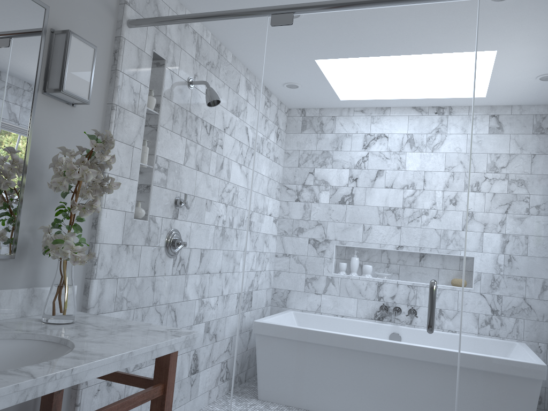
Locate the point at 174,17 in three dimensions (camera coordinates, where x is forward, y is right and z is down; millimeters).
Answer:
(2162, -452, -857)

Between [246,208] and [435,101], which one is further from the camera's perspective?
[435,101]

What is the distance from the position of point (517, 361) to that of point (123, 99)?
5110 millimetres

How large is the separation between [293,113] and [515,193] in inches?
127

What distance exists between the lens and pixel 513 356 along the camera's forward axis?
4983mm

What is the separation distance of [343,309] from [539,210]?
2661mm

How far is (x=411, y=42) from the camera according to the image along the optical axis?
19.6ft

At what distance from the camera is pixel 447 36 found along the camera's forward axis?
583 centimetres

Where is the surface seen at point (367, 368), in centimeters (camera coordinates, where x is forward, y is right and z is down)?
(457, 90, 157)

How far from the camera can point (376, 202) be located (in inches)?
243

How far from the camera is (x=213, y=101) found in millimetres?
5929

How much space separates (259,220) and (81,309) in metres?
4.02

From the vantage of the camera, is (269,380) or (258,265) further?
(258,265)

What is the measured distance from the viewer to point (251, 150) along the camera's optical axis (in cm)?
634

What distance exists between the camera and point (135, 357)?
147 centimetres

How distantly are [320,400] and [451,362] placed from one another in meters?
1.29

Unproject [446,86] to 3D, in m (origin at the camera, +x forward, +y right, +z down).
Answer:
(6.51, 2.37, -1.63)

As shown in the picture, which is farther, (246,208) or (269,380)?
(246,208)

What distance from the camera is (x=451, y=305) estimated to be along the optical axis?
5394 mm

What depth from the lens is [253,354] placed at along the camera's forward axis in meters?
5.47

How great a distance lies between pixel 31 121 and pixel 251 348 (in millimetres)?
4206

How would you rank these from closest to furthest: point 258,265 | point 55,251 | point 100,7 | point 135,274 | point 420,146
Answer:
1. point 55,251
2. point 100,7
3. point 135,274
4. point 258,265
5. point 420,146

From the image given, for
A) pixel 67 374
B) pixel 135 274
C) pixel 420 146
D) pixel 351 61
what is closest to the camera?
pixel 67 374
